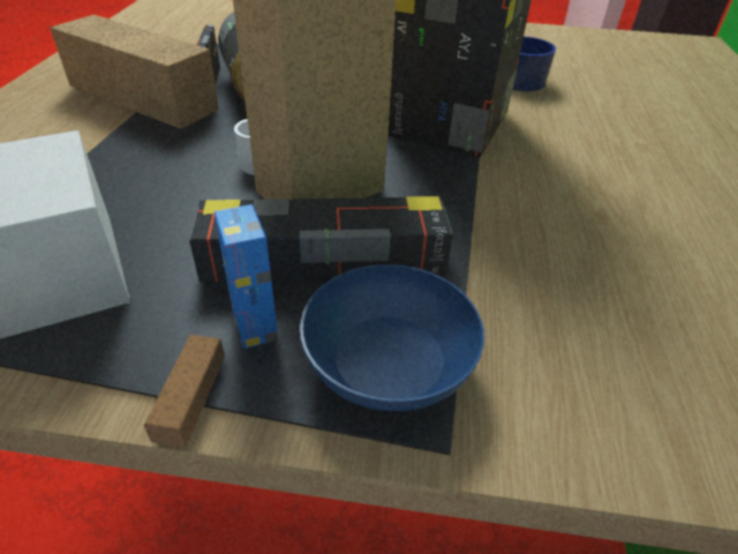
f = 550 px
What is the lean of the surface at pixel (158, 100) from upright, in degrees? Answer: 0
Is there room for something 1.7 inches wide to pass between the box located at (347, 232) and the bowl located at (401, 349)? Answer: no
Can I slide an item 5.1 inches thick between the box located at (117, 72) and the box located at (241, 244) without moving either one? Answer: yes
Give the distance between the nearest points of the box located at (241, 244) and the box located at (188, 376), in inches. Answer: 0.5
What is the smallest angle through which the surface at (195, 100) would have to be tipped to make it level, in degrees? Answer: 90
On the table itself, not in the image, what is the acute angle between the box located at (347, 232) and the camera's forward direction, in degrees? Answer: 84
